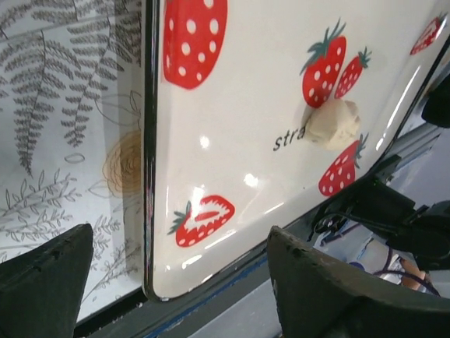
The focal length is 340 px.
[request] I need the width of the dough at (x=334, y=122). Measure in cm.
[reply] Looks like 3.9 cm.
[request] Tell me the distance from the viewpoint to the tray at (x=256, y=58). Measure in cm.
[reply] The depth is 18.2 cm.
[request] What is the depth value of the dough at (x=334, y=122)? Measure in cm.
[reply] Roughly 23.7 cm from the viewpoint.
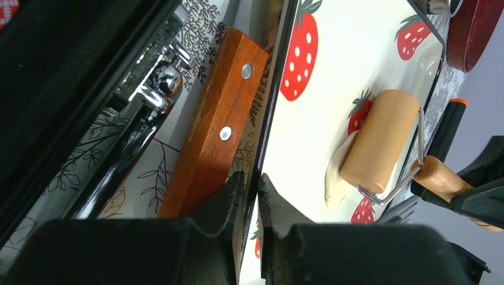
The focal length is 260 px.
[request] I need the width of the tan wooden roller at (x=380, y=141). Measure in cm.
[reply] Looks like 4.3 cm.
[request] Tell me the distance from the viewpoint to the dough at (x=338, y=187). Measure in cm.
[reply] The depth is 26.3 cm.
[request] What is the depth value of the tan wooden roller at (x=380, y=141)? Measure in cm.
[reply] Roughly 23.9 cm from the viewpoint.
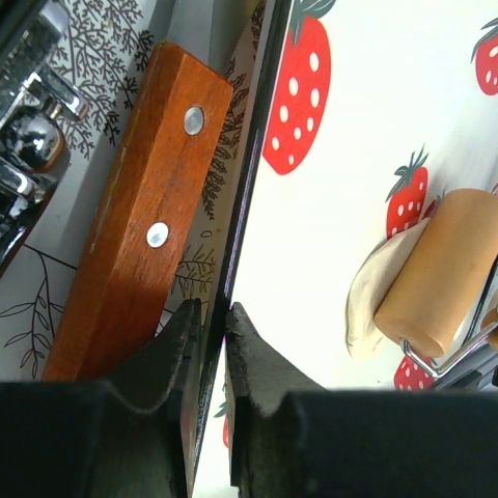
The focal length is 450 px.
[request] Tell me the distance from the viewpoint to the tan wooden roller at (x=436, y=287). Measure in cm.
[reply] The depth is 24.5 cm.
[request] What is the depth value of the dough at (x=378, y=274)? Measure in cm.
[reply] Roughly 24.7 cm from the viewpoint.
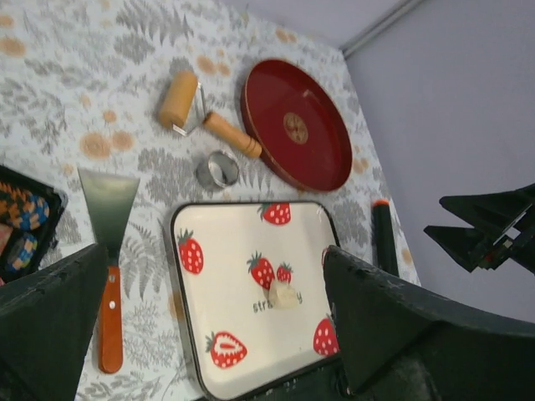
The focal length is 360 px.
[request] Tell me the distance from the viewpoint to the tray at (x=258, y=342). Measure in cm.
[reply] The depth is 51.5 cm.
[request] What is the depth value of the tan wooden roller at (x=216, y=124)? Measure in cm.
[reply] Roughly 57.9 cm from the viewpoint.
